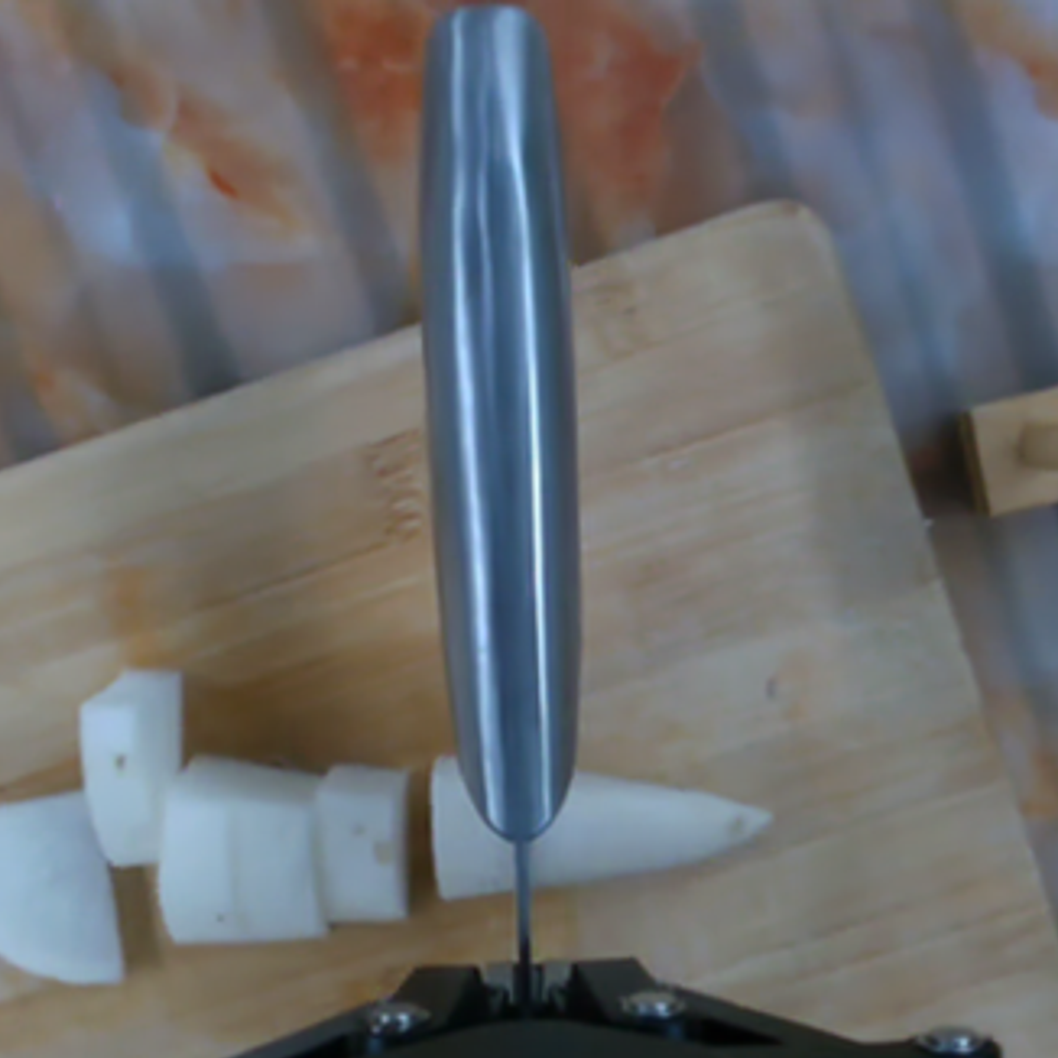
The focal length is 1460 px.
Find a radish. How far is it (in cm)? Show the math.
Pixel: (11, 855)
Endpoints: (5, 805), (30, 972)
Size in the image = √((30 - 5)² + (972 - 805)²) = 169 px
Actual size ≈ 3.4 cm
Depth = focal length · actual size / size in the image = 1460 · 3.4 / 169 = 29.4 cm
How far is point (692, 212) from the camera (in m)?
0.297
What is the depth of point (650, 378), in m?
0.284
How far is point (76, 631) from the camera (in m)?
0.294
